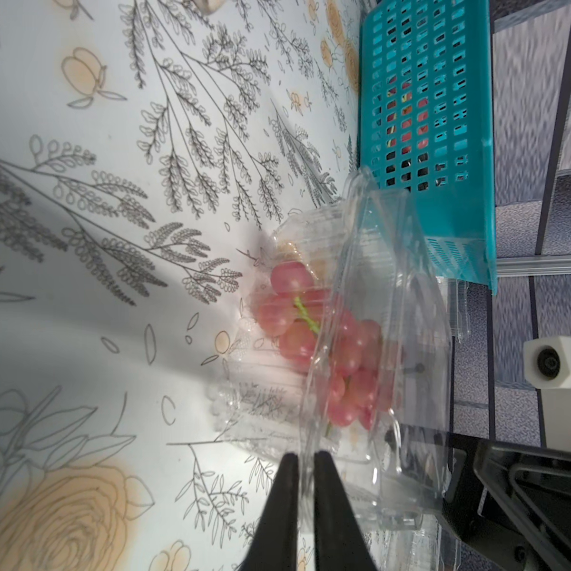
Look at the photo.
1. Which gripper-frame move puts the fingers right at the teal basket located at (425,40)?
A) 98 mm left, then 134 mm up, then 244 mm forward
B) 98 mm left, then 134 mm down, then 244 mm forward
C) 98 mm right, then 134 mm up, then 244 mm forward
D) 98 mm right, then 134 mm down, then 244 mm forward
C
